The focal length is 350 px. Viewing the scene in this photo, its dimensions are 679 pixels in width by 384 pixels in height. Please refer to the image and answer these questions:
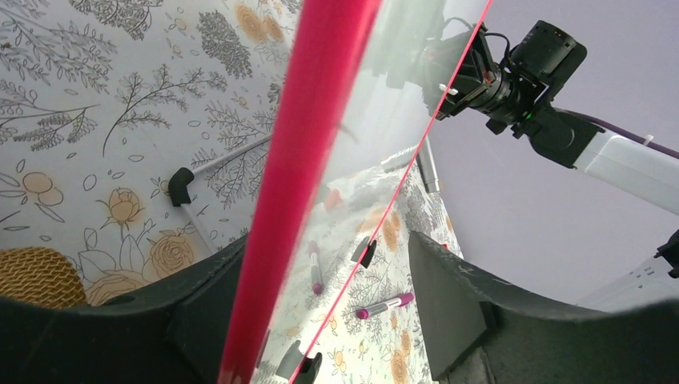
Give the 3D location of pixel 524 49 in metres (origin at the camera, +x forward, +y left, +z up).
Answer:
(0.408, -0.219, 0.176)

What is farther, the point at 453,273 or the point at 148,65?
the point at 148,65

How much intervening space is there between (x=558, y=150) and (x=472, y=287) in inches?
16.46

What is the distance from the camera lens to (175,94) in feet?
0.78

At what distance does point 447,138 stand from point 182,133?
0.69 metres

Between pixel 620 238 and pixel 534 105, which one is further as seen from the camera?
pixel 620 238

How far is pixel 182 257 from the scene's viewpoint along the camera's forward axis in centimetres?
20.9

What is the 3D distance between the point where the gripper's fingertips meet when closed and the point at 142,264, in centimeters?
11.4

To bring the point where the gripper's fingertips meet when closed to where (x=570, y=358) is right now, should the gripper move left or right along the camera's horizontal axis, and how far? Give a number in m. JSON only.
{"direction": "right", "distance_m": 0.034}

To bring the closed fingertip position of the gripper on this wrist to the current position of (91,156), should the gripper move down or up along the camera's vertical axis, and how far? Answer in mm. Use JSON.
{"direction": "up", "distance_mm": 39}

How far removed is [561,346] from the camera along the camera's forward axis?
0.157 feet

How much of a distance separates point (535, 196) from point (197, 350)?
0.84m

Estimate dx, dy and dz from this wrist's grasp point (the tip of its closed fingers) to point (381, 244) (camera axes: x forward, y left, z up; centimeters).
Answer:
(30.8, -5.6, -4.6)

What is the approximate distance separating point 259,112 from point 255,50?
0.234ft

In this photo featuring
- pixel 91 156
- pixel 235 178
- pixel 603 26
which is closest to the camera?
pixel 91 156

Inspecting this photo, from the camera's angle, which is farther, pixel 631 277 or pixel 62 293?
pixel 631 277

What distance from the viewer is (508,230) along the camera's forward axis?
0.82 m

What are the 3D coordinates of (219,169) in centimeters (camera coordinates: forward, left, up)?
(25.5, 9.0, 2.0)

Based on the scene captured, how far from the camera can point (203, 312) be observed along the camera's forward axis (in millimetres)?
82

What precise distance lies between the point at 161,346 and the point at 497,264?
0.91 metres

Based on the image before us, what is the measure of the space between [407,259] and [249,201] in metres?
0.32

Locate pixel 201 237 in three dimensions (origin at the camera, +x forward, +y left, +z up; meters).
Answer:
(0.224, 0.091, -0.027)

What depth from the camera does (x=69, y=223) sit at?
0.535 feet

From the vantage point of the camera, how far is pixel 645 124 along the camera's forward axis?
664mm

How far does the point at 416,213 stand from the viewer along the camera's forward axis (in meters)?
0.62

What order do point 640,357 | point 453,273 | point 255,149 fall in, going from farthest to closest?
point 255,149 → point 453,273 → point 640,357

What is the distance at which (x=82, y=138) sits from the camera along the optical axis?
178 mm
